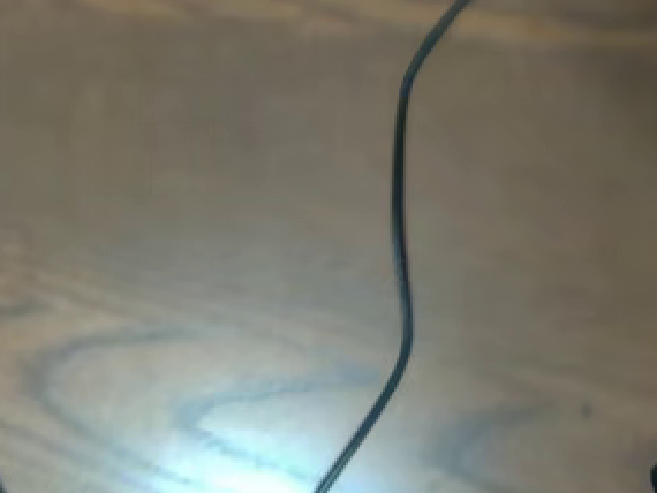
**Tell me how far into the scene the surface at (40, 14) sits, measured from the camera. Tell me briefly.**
I'd say 43.9 centimetres.

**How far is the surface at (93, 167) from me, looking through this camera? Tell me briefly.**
Roughly 42.8 centimetres from the viewpoint.

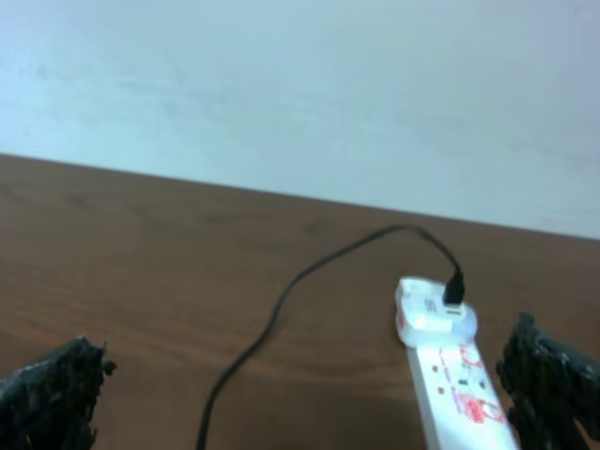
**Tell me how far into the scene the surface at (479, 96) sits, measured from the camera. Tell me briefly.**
I'd say 55.7 centimetres.

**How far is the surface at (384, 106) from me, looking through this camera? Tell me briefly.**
Roughly 57.1 centimetres from the viewpoint.

